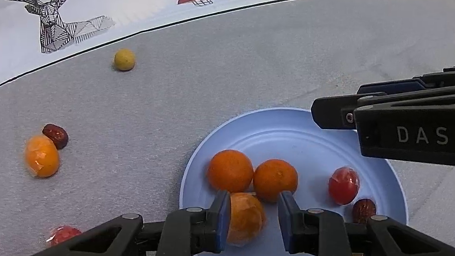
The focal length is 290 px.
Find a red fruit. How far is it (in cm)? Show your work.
Location: (343, 184)
Edges: (331, 197), (356, 173)
Apparent size = √((356 - 331)² + (197 - 173)²) = 35 px
True size ≈ 3.0 cm
Distance = focal length × true size / apparent size = 290 × 3.0 / 35 = 24.9 cm
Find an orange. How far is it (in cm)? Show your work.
Location: (230, 170)
Edges: (208, 166), (252, 175)
Apparent size = √((252 - 208)² + (175 - 166)²) = 45 px
True size ≈ 3.7 cm
Distance = focal length × true size / apparent size = 290 × 3.7 / 45 = 23.8 cm
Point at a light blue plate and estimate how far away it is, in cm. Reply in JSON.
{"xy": [280, 132], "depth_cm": 28.9}
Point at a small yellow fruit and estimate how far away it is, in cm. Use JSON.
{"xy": [123, 58], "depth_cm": 31.8}
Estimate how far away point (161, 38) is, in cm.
37.9
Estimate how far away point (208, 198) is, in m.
0.236
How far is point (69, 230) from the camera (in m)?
0.180
